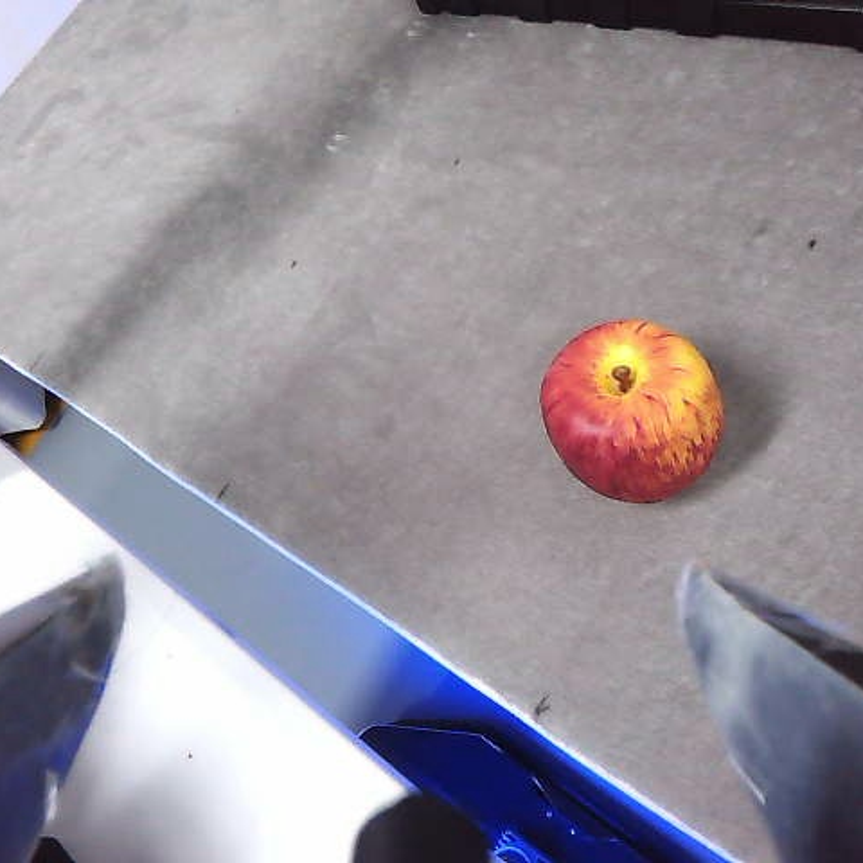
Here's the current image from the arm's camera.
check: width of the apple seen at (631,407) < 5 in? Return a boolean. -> True
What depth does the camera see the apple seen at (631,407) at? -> Roughly 31.0 cm
